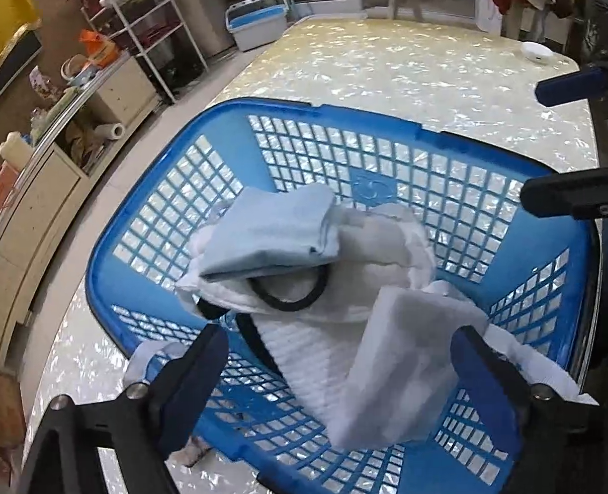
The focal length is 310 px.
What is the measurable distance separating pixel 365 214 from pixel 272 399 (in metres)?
0.12

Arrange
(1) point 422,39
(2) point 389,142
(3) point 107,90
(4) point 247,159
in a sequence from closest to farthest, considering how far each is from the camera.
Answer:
(2) point 389,142 → (4) point 247,159 → (1) point 422,39 → (3) point 107,90

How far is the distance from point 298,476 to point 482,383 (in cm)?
7.2

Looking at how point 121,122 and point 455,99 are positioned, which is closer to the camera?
point 455,99

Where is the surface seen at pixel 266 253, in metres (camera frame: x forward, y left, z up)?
(0.136, 0.017, -0.003)

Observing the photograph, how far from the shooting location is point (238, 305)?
16.1 cm

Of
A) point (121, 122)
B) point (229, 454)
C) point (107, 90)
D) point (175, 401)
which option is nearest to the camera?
point (175, 401)

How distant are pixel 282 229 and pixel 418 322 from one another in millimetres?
76

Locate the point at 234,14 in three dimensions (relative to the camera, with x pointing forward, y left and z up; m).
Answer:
(1.405, 0.454, 1.353)

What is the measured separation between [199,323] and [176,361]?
146 millimetres

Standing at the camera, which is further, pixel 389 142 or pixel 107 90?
pixel 107 90

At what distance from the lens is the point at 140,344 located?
12.9 cm

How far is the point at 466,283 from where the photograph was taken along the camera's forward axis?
0.21 metres

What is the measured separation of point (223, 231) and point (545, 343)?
16.6cm

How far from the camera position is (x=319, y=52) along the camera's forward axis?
453mm

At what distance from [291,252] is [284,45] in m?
0.54

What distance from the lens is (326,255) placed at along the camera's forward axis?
138 mm

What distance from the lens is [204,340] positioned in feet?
0.32

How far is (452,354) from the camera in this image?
0.336 feet

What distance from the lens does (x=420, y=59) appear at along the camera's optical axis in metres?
0.38

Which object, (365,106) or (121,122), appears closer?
(365,106)

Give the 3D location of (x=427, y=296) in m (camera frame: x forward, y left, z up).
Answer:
(0.122, -0.052, -0.021)

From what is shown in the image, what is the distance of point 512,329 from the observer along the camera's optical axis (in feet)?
0.46
